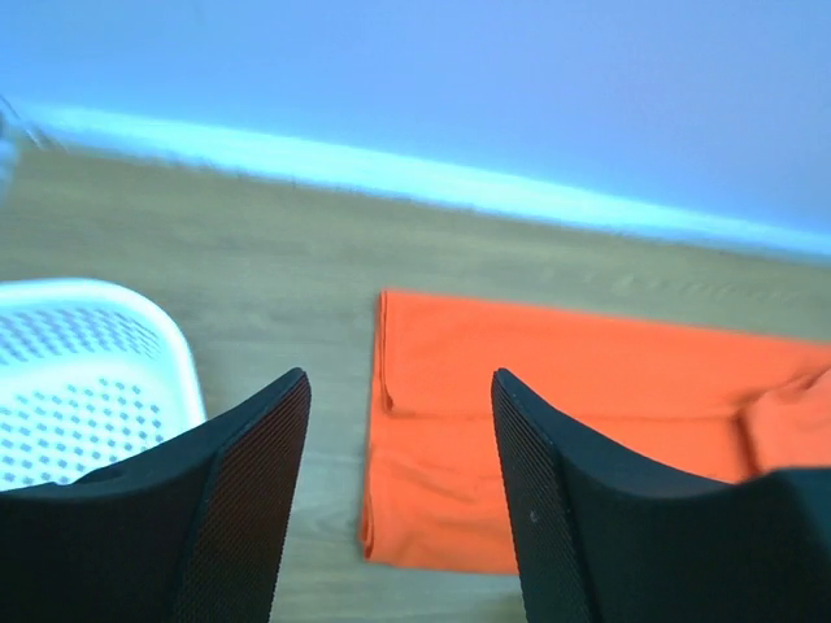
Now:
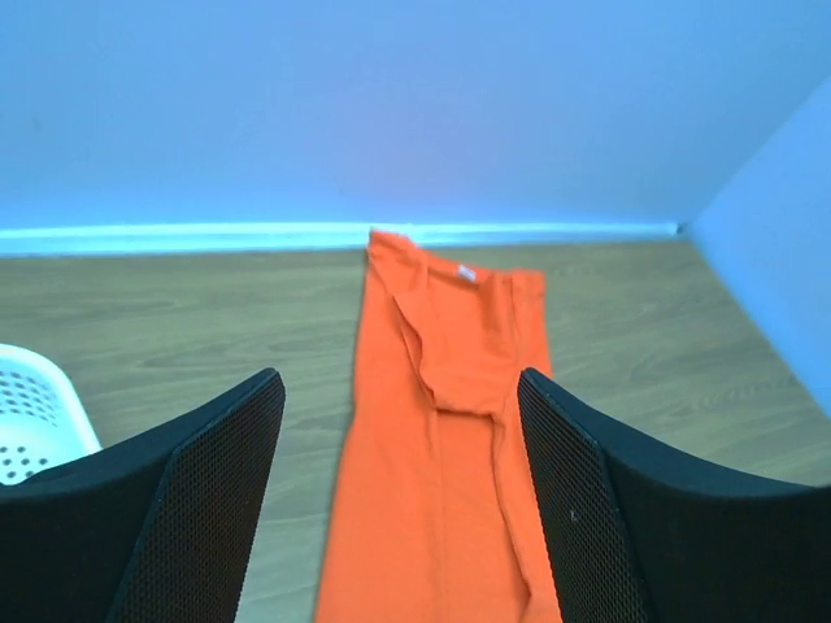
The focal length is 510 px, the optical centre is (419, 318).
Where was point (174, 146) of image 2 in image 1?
[345, 61]
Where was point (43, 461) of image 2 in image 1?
[154, 408]
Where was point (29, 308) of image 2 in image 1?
[163, 225]
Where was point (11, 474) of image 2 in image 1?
[123, 416]
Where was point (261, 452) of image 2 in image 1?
on the gripper
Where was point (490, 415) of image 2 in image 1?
hidden
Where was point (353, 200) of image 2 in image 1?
[535, 157]
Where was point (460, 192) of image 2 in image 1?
[669, 171]
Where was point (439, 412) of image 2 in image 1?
hidden
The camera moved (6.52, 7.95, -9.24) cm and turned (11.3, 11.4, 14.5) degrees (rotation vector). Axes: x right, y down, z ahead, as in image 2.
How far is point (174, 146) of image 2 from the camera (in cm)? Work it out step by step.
Match in image 1: (345, 61)
Lens distortion: small
With the camera's turn undone = (345, 61) rotated by (-11.3, -11.4, -14.5) degrees = (197, 203)
Disparity in y = 203 - 146 = 57 px
Pixels from centre = 203 - 318 = -115 px
Depth = (focal length · move down - pixels from centre · move ahead) / disparity = (510 · 7.95 - (-115) · (-9.24)) / 57 = (4054.5 - 1062.6) / 57 = 2991.9 / 57 = 52.5 cm
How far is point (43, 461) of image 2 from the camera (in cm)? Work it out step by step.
Match in image 1: (154, 408)
Lens distortion: small
With the camera's turn undone = (154, 408) rotated by (-11.3, -11.4, -14.5) degrees = (35, 632)
Disparity in y = 632 - 461 = 171 px
Pixels from centre = 632 - 318 = 314 px
Depth = (focal length · move down - pixels from centre · move ahead) / disparity = (510 · 7.95 - 314 · (-9.24)) / 171 = (4054.5 - (-2901.36)) / 171 = 6955.86 / 171 = 40.7 cm
